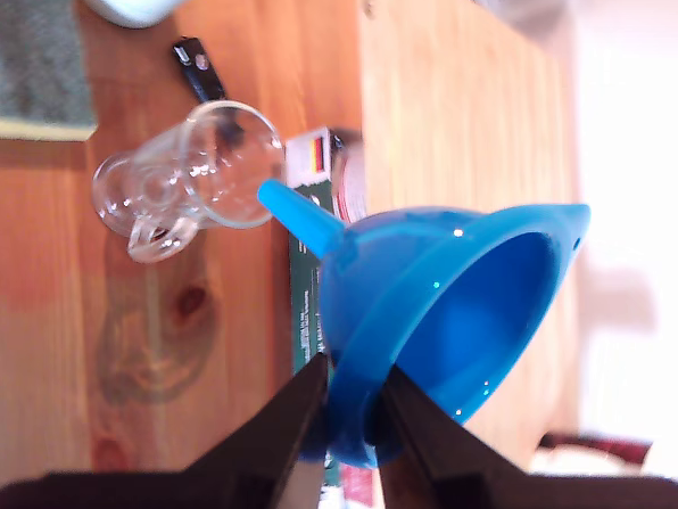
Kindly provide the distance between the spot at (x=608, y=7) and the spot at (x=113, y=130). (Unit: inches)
21.9 in
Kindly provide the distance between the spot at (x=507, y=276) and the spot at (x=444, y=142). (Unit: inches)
8.5 in
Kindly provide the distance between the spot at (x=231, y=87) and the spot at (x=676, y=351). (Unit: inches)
20.5 in
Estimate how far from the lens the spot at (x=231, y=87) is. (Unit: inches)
15.7 in
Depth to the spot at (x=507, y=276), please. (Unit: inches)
6.0 in
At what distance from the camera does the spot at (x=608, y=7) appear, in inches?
23.3 in
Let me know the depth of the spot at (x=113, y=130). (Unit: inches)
13.0 in
